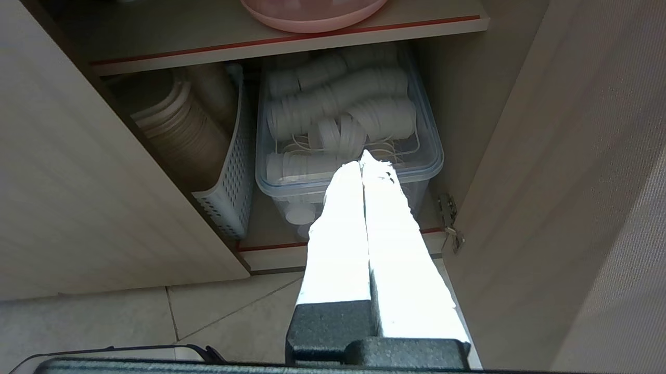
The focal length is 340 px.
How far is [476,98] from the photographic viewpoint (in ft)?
1.458

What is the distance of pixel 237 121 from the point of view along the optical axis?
25.61 inches

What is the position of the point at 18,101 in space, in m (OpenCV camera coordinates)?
(-0.285, -0.078, 0.298)

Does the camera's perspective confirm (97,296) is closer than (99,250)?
No

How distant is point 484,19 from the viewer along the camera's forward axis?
38.5 cm

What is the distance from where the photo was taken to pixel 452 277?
25.87 inches

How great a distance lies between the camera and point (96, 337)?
0.726 m

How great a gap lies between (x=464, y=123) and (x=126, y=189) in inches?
18.61

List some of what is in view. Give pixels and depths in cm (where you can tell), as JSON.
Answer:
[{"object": "dish", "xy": [312, 14]}, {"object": "white perforated basket", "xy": [223, 171], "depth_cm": 59.4}]

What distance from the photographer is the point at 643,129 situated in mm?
215

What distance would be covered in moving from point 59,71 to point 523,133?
0.436 metres

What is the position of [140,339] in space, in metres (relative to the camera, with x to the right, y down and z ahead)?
(-0.422, 0.329, 0.716)

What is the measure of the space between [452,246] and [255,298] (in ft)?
1.441

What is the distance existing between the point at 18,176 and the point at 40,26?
0.231 metres

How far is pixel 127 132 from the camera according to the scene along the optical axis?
0.342m

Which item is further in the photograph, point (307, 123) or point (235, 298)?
point (235, 298)

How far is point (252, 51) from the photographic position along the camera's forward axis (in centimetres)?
40.8

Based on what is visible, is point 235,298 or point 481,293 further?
point 235,298
